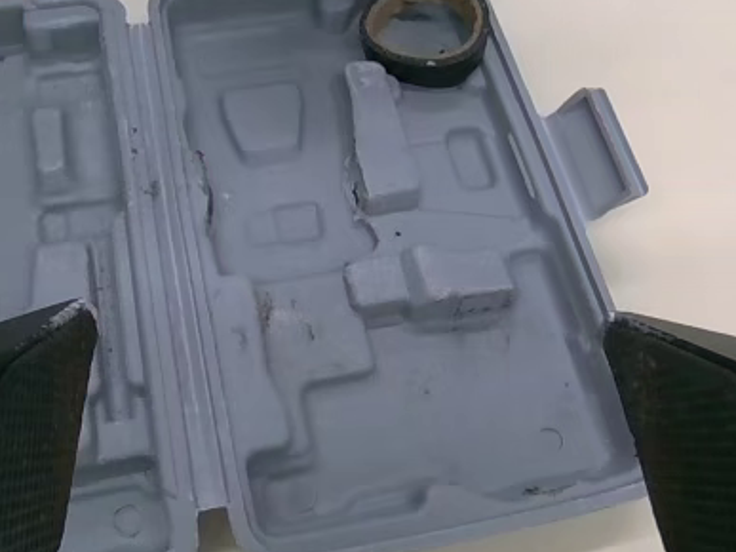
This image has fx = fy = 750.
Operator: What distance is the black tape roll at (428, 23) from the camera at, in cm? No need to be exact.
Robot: 27
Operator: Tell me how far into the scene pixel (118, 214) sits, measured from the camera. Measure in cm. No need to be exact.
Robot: 22
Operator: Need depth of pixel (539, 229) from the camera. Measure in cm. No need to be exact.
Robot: 24
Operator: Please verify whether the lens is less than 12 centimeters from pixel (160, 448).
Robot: No.
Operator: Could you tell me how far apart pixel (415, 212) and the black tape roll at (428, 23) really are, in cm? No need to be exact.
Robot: 8
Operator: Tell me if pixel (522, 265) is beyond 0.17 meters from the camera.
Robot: Yes.
